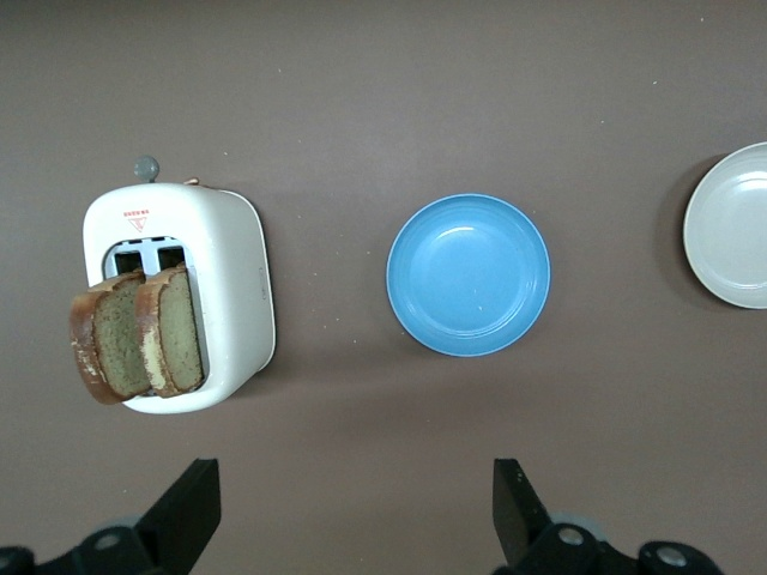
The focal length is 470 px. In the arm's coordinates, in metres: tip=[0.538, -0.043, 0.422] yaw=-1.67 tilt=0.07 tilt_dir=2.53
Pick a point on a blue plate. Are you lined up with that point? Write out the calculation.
Blue plate: at (467, 270)
Spot straight below the gripper: (390, 293)
Gap right in the picture ≈ 0.096 m
Gap up in the picture ≈ 0.025 m
Picture right, in the arm's axes = (cos(yaw), sin(yaw)) = (cos(-1.67), sin(-1.67)) = (-0.099, -0.995)
Picture up, in the arm's axes = (-sin(yaw), cos(yaw)) = (0.995, -0.099)
Move = gap right * picture right + gap up * picture up = 0.096 * (-0.099, -0.995) + 0.025 * (0.995, -0.099) = (0.015, -0.098) m
Target = tip + move = (0.538, -0.043) + (0.015, -0.098) = (0.553, -0.141) m
Distance to move = sqrt(0.015^2 + (-0.098)^2) = 0.099 m
Lined up (within 0.02 m)? 0.099 >= 0.02, so no
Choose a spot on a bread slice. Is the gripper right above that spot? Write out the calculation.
Bread slice: at (102, 320)
Spot straight below the gripper: (390, 293)
Gap right in the picture ≈ -0.229 m
Gap up in the picture ≈ 0.012 m, ignoring height (the point only appears below the landing spot because of the viewpoint)
Picture right, in the arm's axes = (cos(yaw), sin(yaw)) = (cos(-1.67), sin(-1.67)) = (-0.099, -0.995)
Picture up, in the arm's axes = (-sin(yaw), cos(yaw)) = (0.995, -0.099)
Move = gap right * picture right + gap up * picture up = -0.229 * (-0.099, -0.995) + 0.012 * (0.995, -0.099) = (0.035, 0.227) m
Target = tip + move = (0.538, -0.043) + (0.035, 0.227) = (0.573, 0.184) m
Distance to move = sqrt(0.035^2 + 0.227^2) = 0.230 m
Lined up (within 0.02 m)? 0.230 >= 0.02, so no
